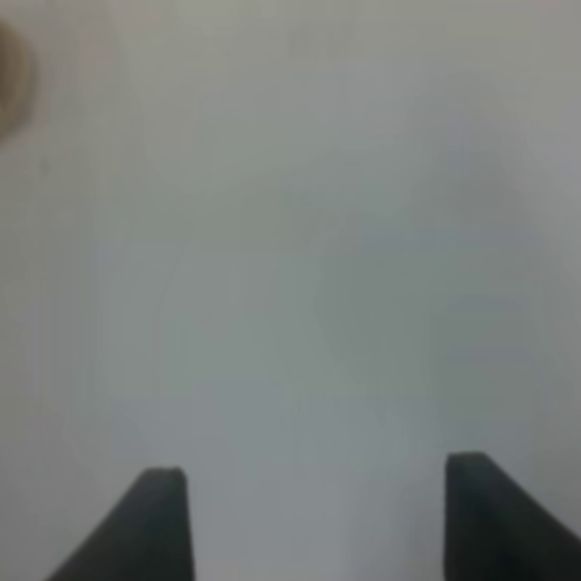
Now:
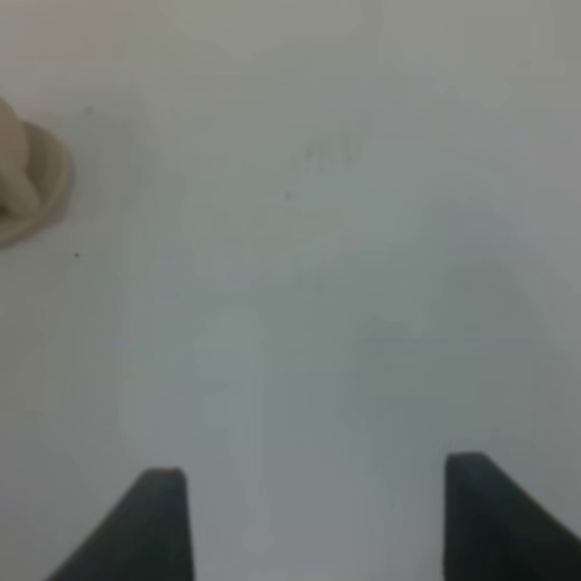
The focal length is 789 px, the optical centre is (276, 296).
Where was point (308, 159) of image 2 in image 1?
[292, 52]
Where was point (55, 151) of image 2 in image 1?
[14, 47]
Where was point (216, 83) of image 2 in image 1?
out of view
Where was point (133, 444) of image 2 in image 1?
[114, 370]
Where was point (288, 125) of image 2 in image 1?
[270, 12]
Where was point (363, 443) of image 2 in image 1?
[354, 366]
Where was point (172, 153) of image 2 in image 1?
[143, 46]
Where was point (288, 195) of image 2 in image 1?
[271, 93]
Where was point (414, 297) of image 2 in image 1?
[408, 208]
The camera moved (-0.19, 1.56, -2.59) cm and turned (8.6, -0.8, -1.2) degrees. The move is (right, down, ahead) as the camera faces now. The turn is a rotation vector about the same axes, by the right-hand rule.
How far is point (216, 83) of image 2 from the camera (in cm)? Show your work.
Same point in image 1: out of view, so can't triangulate
Depth ≈ 54.8 cm
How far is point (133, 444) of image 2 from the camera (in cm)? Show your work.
Same point in image 1: (114, 370)
Lens distortion: small
Without the rotation = (114, 370) rotated by (-8.6, 0.8, 1.2) degrees = (119, 488)
Shift in y = 488 − 444 = 44 px
Pixels from centre = 488 − 296 = 192 px
Depth = (focal length × move down − pixels from centre × move ahead) / shift = (789 × 1.56 − 192 × (-2.59)) / 44 = (1230.84 − (-497.28)) / 44 = 1728.12 / 44 = 39.3 cm
